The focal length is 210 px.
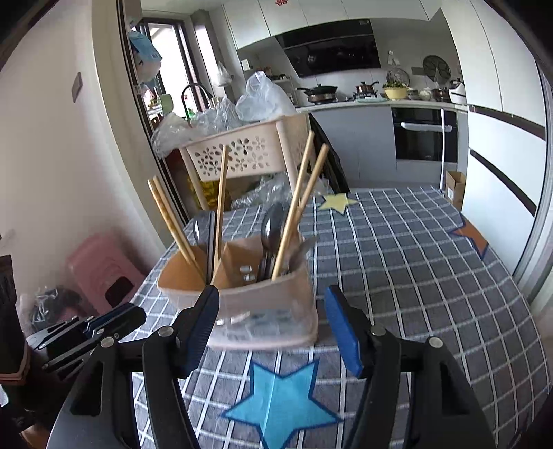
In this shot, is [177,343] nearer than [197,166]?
Yes

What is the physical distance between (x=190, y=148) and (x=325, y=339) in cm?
63.9

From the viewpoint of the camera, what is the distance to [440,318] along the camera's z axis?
19.4 centimetres

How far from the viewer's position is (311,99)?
5.279 ft

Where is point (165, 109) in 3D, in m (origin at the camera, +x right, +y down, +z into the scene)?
(-0.675, -0.814, 1.070)

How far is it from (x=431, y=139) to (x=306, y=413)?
188.0 centimetres

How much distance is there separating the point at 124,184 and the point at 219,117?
1.383 feet

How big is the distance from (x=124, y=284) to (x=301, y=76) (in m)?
2.288

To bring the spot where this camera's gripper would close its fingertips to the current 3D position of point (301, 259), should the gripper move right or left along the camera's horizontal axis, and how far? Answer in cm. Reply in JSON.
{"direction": "right", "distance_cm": 2.4}

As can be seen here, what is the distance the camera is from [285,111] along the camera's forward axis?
0.528m

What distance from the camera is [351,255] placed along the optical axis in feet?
1.132

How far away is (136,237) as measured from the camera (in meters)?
0.816

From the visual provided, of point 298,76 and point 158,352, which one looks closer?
point 158,352

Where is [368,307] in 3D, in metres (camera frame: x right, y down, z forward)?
(0.131, 0.096, 0.252)

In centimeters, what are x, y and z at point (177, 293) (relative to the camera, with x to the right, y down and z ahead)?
(-8.8, 5.4, 18.3)

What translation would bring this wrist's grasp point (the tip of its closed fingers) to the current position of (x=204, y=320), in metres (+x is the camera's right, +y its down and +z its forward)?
(-0.033, 0.004, -0.036)

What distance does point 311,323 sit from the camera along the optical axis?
0.728 ft

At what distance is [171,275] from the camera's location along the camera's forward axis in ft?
0.723

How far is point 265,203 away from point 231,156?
0.170 meters

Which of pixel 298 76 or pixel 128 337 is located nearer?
pixel 128 337

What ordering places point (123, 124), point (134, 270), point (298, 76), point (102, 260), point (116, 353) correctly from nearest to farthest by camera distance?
point (116, 353)
point (123, 124)
point (102, 260)
point (134, 270)
point (298, 76)

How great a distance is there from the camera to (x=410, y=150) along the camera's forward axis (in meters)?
1.339

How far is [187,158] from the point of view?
0.637 m

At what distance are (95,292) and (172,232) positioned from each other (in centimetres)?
90.1

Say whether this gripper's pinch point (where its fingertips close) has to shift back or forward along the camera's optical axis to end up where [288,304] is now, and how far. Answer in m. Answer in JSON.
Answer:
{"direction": "forward", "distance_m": 0.055}

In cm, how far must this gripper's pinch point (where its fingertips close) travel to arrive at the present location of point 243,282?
14.7

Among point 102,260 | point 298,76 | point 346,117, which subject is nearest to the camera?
point 102,260
